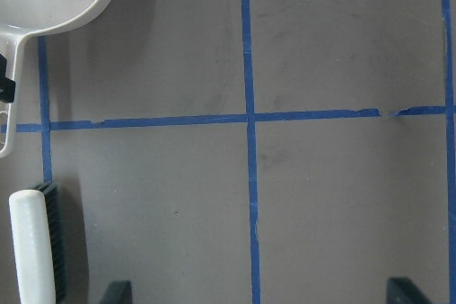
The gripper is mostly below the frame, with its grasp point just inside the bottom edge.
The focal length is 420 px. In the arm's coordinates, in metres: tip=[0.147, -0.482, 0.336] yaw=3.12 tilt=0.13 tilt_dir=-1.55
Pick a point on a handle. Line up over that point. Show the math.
Handle: pixel (30, 227)
Where the gripper would land: (239, 196)
Gap right in the image ≈ -0.225 m
Gap up in the image ≈ -0.021 m
Image right, in the arm's axes = (cos(yaw), sin(yaw)) = (cos(3.12), sin(3.12)) = (-1.000, 0.022)
Image up, in the arm's axes = (-sin(yaw), cos(yaw)) = (-0.022, -1.000)
Move = gap right * image right + gap up * image up = -0.225 * (-1.000, 0.022) + (-0.021) * (-0.022, -1.000) = (0.225, 0.016) m
Target = tip + move = (0.147, -0.482) + (0.225, 0.016) = (0.372, -0.466) m
Length of the move = sqrt(0.225^2 + 0.016^2) = 0.226 m
Lined up before moving (within 0.02 m)? 0.226 >= 0.02, so no
